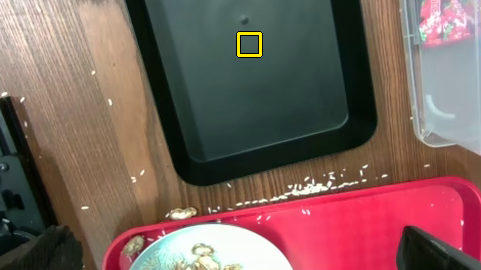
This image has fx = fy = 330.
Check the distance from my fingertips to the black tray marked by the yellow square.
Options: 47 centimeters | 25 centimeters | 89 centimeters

25 centimeters

